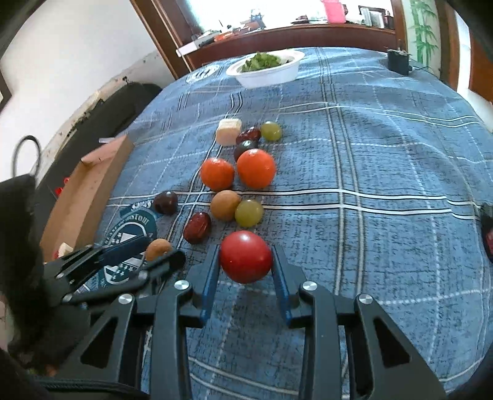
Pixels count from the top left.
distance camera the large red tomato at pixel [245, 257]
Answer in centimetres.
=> 10.6 cm
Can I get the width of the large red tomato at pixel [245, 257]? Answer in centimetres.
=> 3.1 cm
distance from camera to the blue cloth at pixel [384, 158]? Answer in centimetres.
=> 14.5 cm
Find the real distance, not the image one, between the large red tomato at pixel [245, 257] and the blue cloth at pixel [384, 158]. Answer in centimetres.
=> 16.1 cm
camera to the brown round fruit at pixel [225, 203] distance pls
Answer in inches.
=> 6.1 in
